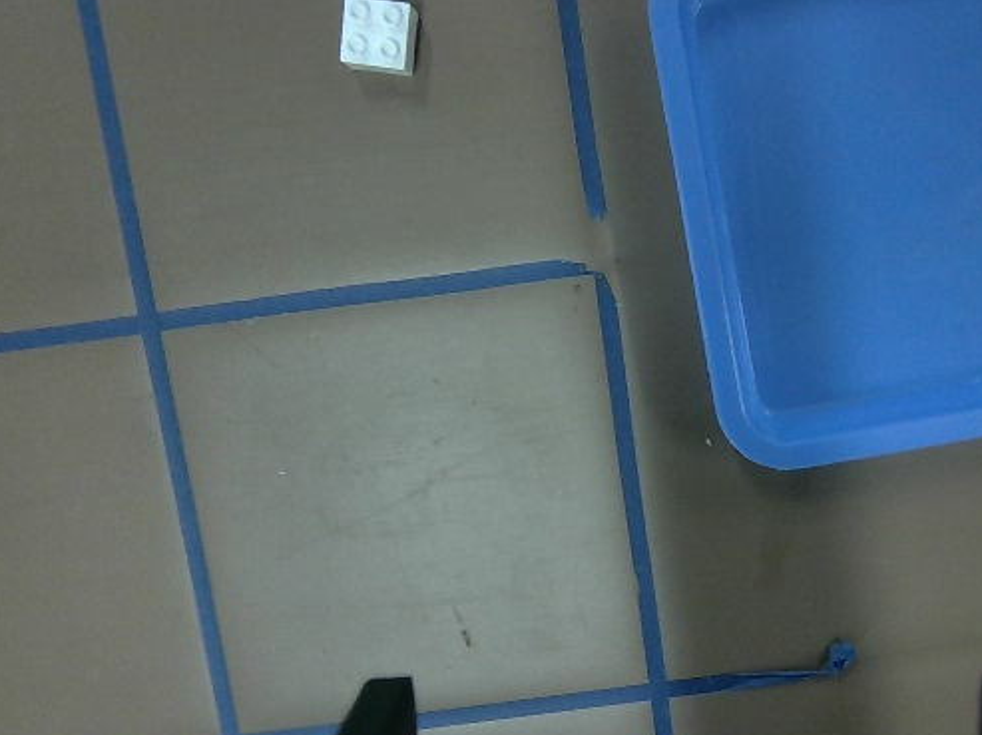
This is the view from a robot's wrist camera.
Query: Which direction, right or left, takes the gripper closer to the white block @ <379, 26>?
Result: left
Query: Would a person carrying the white block @ <379, 26> over to the tray @ <965, 106> have to move it toward the right or the left side of the photo?
Result: right
Query: Up or down: which image direction moves the gripper away from the tray @ <965, 106>?
Result: down
